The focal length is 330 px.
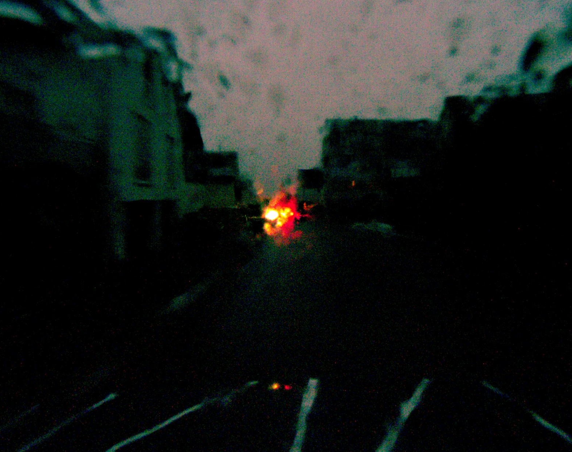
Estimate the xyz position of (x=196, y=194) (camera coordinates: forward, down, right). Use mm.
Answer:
(25768, -2393, -6751)

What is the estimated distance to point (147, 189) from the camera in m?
12.2

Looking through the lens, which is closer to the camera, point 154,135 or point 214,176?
point 154,135

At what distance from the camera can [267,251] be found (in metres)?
13.9

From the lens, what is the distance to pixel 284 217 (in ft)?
183

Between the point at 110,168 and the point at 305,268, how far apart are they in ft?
19.6

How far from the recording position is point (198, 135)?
2536 centimetres

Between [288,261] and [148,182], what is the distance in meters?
6.03

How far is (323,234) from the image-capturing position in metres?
21.5

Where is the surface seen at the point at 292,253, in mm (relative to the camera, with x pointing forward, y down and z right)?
(12922, 1050, 266)

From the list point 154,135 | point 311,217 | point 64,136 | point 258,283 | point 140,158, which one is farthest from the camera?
point 311,217

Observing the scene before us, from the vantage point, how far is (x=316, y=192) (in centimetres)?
7061

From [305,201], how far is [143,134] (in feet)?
190

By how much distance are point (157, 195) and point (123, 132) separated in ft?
12.0

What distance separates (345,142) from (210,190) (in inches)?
800

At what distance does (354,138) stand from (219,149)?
71.6ft

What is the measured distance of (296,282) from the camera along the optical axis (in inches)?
309

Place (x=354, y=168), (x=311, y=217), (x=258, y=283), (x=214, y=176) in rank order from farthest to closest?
1. (x=214, y=176)
2. (x=354, y=168)
3. (x=311, y=217)
4. (x=258, y=283)

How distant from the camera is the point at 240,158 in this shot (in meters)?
52.5

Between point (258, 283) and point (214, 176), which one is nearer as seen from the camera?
point (258, 283)

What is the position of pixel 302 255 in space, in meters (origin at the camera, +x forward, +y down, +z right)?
(12.32, 1.08, 0.63)

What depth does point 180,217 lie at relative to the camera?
17318 mm
